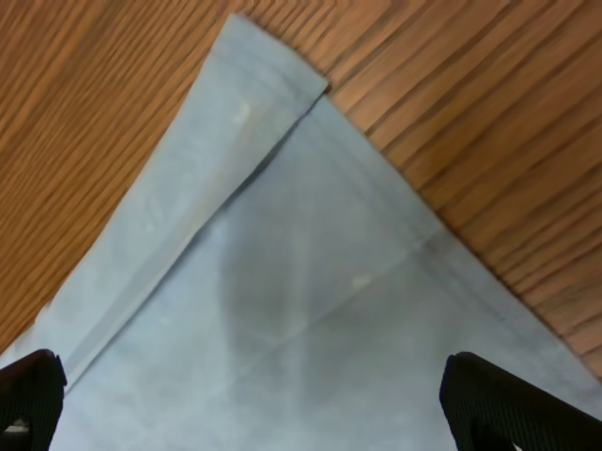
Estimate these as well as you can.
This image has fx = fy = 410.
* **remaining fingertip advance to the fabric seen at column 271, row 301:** 0.073 metres
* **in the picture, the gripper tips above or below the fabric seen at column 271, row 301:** below
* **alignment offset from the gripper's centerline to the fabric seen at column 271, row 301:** right: 0.008 metres; down: 0.031 metres
